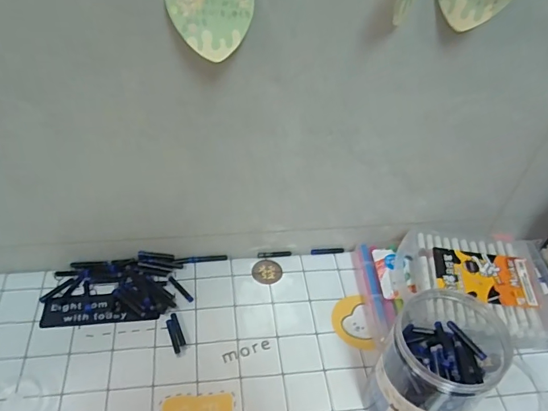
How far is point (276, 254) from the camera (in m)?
0.626
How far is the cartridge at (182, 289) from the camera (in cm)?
57.8
